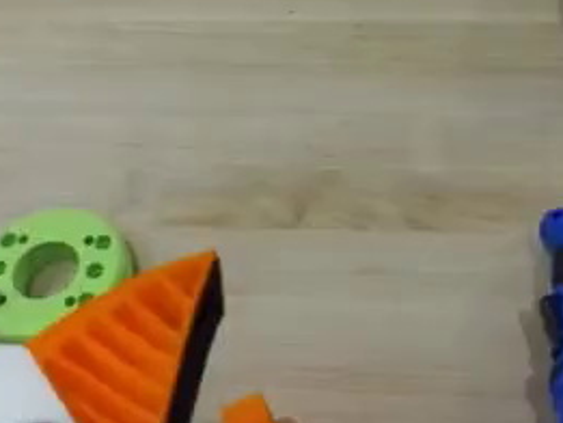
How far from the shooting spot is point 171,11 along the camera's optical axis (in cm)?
61.1

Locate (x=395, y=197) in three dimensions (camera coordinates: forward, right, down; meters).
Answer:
(0.486, 0.071, -0.009)

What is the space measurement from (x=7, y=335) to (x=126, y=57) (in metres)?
0.227

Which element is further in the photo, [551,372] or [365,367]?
[365,367]

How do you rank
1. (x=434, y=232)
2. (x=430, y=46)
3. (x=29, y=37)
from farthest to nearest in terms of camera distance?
(x=29, y=37), (x=430, y=46), (x=434, y=232)

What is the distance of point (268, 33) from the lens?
583 mm

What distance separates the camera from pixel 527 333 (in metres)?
0.423

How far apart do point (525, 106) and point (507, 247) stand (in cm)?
11.0

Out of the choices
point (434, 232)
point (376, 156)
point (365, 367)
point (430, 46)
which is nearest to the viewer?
point (365, 367)

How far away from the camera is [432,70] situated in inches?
21.22

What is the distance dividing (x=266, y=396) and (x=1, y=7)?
0.388 metres

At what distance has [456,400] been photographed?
1.342 feet

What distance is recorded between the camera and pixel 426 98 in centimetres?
52.6

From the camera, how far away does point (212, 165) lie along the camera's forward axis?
0.523 metres

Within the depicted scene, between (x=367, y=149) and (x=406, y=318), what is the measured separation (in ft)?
0.404

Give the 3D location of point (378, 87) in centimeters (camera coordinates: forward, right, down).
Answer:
(53.8, 6.7, -8.5)

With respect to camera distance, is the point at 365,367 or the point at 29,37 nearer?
the point at 365,367

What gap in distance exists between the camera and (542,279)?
438 millimetres

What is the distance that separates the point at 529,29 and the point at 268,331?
287mm

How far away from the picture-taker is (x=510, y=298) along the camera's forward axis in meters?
0.435

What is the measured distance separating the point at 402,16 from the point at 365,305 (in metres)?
0.236

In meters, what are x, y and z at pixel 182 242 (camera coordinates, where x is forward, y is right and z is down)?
(0.493, -0.059, 0.019)

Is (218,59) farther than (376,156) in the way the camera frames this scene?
Yes
